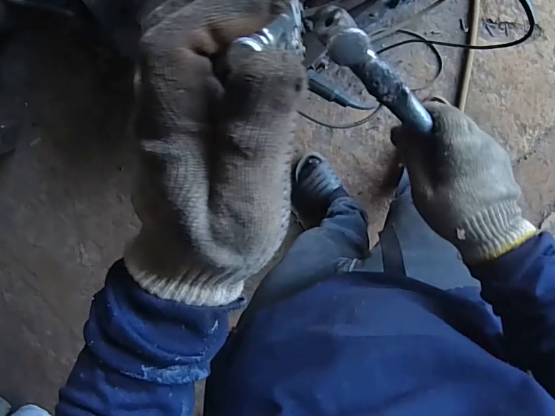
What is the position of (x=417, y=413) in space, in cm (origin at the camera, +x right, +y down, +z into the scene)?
(7.6, 11.4, 21.5)

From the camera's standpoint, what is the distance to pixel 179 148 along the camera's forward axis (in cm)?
16.2

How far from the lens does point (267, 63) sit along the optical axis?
0.139m

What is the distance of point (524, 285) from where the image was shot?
298 millimetres

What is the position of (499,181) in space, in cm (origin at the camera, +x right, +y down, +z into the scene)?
(17.5, -2.5, 31.8)

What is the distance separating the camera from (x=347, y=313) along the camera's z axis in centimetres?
30.9

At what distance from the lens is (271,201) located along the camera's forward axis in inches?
6.66

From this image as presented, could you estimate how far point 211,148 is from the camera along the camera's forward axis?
162 millimetres

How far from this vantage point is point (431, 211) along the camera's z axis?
0.335 meters

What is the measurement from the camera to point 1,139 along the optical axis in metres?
1.229

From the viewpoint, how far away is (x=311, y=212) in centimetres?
117.1

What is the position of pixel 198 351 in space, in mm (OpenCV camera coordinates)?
(-43, 74, 218)
